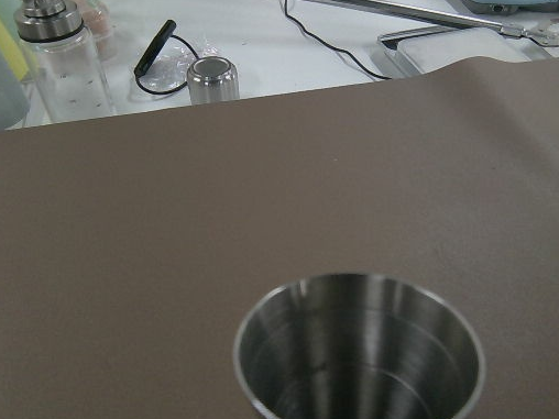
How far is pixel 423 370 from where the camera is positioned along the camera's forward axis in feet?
0.607

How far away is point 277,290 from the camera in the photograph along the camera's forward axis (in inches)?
7.21

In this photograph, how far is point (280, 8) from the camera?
2.652 ft

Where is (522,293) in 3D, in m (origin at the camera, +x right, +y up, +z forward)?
(0.143, -0.049, 0.295)

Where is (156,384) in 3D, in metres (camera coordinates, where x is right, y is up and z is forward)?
(-0.062, -0.089, 0.263)

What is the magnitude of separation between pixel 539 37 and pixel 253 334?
688 mm

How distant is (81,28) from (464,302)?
0.372 m

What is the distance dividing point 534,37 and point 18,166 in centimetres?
65.3

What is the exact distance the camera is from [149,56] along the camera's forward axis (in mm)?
633

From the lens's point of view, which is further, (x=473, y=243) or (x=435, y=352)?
(x=473, y=243)

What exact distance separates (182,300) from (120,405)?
65mm

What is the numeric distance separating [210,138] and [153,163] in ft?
0.162

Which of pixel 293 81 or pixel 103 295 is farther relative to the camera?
pixel 293 81

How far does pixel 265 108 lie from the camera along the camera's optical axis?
0.433 meters

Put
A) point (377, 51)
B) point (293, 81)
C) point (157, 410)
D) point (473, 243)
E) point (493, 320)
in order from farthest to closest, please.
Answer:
1. point (377, 51)
2. point (293, 81)
3. point (473, 243)
4. point (493, 320)
5. point (157, 410)

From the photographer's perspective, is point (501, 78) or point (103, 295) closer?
point (103, 295)

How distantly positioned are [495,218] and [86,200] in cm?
27.9

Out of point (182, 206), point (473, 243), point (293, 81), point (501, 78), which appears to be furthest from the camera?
point (293, 81)

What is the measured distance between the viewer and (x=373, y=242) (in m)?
0.326

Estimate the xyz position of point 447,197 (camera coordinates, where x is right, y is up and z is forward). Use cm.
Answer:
(11.7, 0.8, 35.3)

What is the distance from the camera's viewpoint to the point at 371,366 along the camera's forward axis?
0.195 meters

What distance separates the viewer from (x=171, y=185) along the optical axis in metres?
0.368

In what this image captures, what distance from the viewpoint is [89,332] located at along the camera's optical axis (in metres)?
0.285
